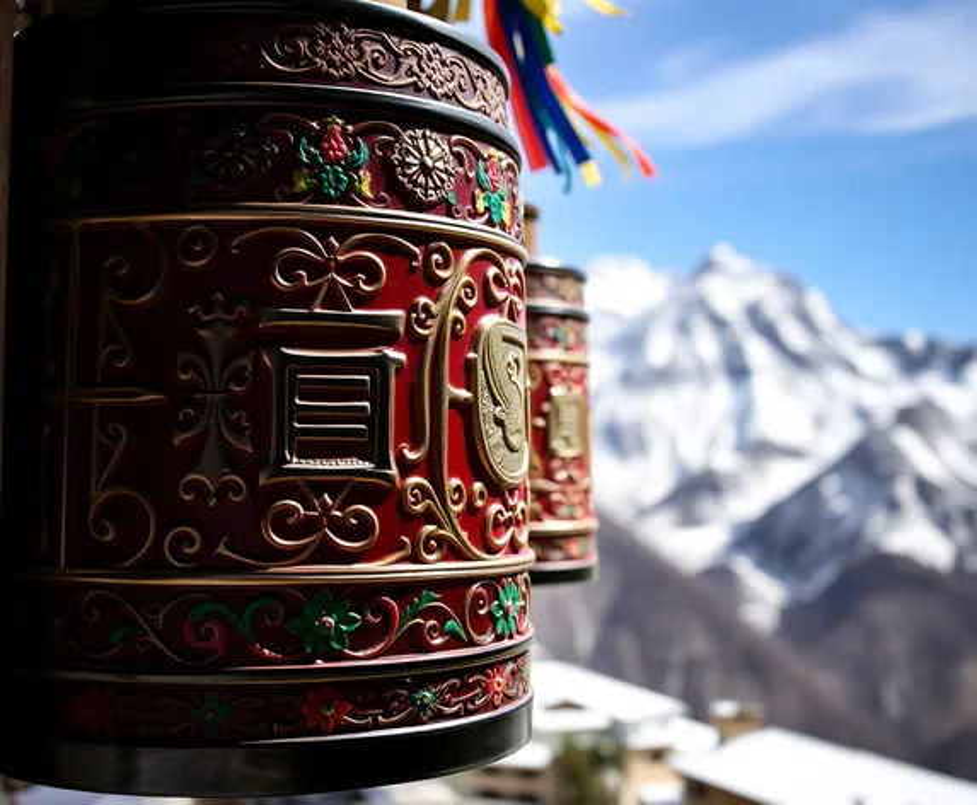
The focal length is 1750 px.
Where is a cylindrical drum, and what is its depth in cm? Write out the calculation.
Location: (560, 425)
Edge pixels: (553, 261), (563, 579)
Size in pixels = √((563 − 553)² + (579 − 261)²) = 318 px
Physical size ≈ 38.7 cm
Depth = focal length × physical size ÷ size in pixels = 1750 × 38.7 ÷ 318 = 213.0 cm
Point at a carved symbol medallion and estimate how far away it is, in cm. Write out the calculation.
Location: (502, 399)
Edge pixels: (497, 318), (507, 486)
Size in pixels = √((507 − 497)² + (486 − 318)²) = 168 px
Physical size ≈ 11.3 cm
Depth = focal length × physical size ÷ size in pixels = 1750 × 11.3 ÷ 168 = 117.7 cm
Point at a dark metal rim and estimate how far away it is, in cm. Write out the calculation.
Location: (295, 98)
Edge pixels: (46, 101), (510, 132)
Size in pixels = √((510 − 46)² + (132 − 101)²) = 465 px
Physical size ≈ 29.0 cm
Depth = focal length × physical size ÷ size in pixels = 1750 × 29.0 ÷ 465 = 109.1 cm
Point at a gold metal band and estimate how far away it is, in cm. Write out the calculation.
Location: (309, 219)
Edge pixels: (40, 222), (524, 249)
Size in pixels = √((524 − 40)² + (249 − 222)²) = 485 px
Physical size ≈ 30.5 cm
Depth = focal length × physical size ÷ size in pixels = 1750 × 30.5 ÷ 485 = 110.1 cm
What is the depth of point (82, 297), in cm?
108.2
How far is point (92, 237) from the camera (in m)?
1.08
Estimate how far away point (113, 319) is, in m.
1.07
